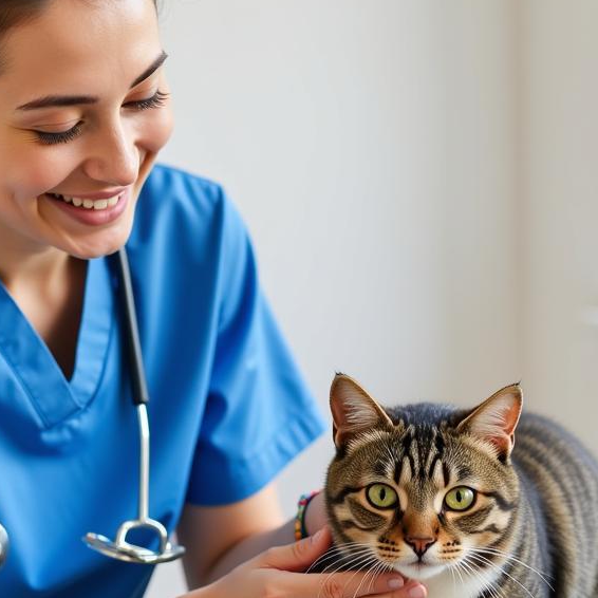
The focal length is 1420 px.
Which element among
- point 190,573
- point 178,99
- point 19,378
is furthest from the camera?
point 178,99

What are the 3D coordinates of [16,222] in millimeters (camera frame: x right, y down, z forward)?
(-255, -69, 1269)

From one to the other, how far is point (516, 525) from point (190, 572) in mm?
593

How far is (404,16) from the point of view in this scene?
2717 mm

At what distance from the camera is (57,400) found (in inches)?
53.8

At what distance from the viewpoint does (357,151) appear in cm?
271

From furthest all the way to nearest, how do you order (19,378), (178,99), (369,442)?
(178,99), (19,378), (369,442)

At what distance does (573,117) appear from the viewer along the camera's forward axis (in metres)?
2.72

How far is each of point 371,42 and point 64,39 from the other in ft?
5.14

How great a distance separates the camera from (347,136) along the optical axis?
8.83ft

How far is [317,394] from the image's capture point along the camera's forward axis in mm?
2654

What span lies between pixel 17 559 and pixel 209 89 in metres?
1.35

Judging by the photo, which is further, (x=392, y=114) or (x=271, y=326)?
(x=392, y=114)

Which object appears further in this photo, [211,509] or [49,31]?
[211,509]

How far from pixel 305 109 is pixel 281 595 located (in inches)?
64.9

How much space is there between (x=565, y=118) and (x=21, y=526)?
67.0 inches

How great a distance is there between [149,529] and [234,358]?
203 millimetres

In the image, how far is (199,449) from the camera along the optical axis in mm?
1510

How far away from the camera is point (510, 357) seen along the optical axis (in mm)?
2911

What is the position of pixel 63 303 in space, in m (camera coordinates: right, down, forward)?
(-0.24, 0.00, 1.45)

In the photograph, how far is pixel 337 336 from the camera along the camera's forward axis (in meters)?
2.72

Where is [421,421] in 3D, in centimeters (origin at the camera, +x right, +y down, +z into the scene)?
(10, 10, 112)

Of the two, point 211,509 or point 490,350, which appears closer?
point 211,509
